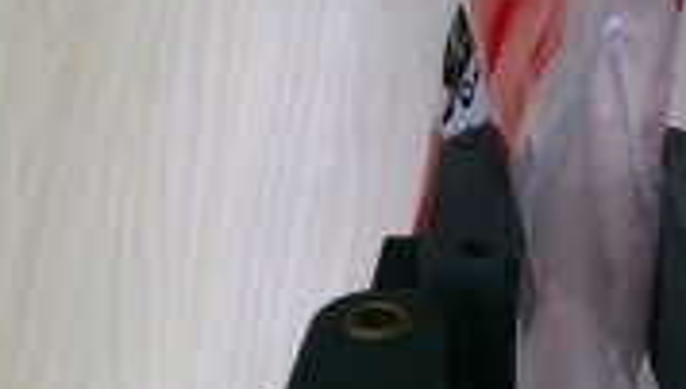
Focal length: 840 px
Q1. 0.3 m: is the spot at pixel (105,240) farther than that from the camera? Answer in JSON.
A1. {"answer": true}

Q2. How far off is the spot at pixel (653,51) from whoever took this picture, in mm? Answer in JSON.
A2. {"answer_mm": 91}

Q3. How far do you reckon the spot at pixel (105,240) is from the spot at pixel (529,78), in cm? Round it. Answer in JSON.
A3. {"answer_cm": 35}

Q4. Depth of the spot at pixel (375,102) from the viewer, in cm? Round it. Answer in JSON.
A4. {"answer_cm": 39}

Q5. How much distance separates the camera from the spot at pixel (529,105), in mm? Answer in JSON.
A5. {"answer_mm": 102}

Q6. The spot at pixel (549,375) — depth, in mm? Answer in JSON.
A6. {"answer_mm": 98}

